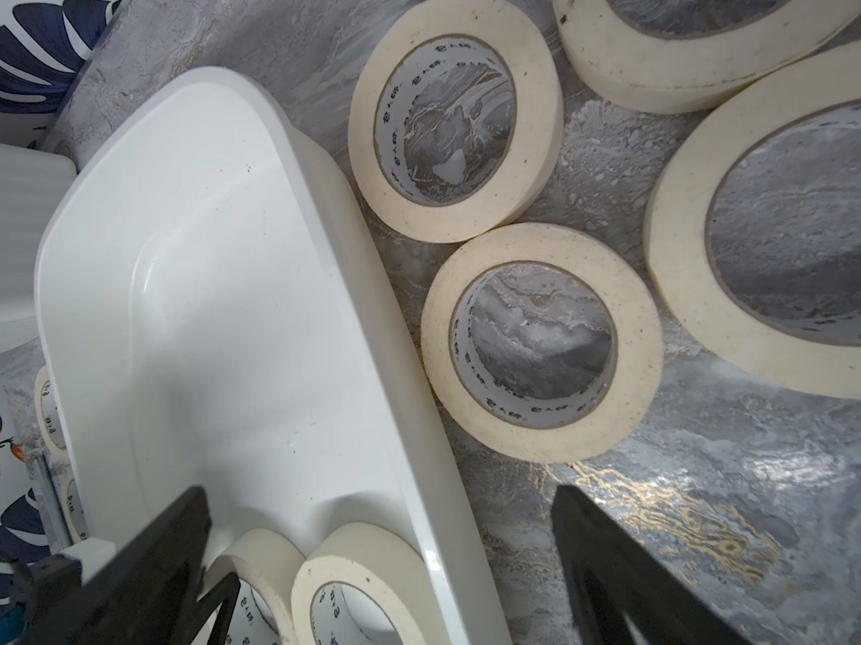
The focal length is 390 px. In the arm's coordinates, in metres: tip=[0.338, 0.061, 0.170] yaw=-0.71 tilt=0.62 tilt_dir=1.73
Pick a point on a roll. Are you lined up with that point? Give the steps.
Roll: at (455, 114)
Going straight down, the gripper lands at: (515, 359)
Offset right in the image ≈ -0.038 m
Offset up in the image ≈ 0.138 m
Image right, in the arm's axes = (cos(yaw), sin(yaw)) = (cos(-0.71), sin(-0.71)) = (0.758, -0.652)
Image up, in the arm's axes = (-sin(yaw), cos(yaw)) = (0.652, 0.758)
Move = offset right * image right + offset up * image up = -0.038 * (0.758, -0.652) + 0.138 * (0.652, 0.758) = (0.061, 0.129) m
New position = tip + move = (0.338, 0.061) + (0.061, 0.129) = (0.399, 0.190) m
Length of the move = sqrt(0.061^2 + 0.129^2) = 0.143 m
Lined up (within 0.02 m)? 0.143 >= 0.02, so no
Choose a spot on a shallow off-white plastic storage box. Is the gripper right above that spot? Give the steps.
Shallow off-white plastic storage box: at (234, 359)
Going straight down, the gripper lands at: (515, 359)
Offset right in the image ≈ -0.243 m
Offset up in the image ≈ -0.029 m
Image right, in the arm's axes = (cos(yaw), sin(yaw)) = (cos(-0.71), sin(-0.71)) = (0.758, -0.652)
Image up, in the arm's axes = (-sin(yaw), cos(yaw)) = (0.652, 0.758)
Move = offset right * image right + offset up * image up = -0.243 * (0.758, -0.652) + (-0.029) * (0.652, 0.758) = (-0.203, 0.136) m
New position = tip + move = (0.338, 0.061) + (-0.203, 0.136) = (0.135, 0.197) m
Length of the move = sqrt((-0.203)^2 + 0.136^2) = 0.244 m
Lined up (within 0.02 m)? 0.244 >= 0.02, so no
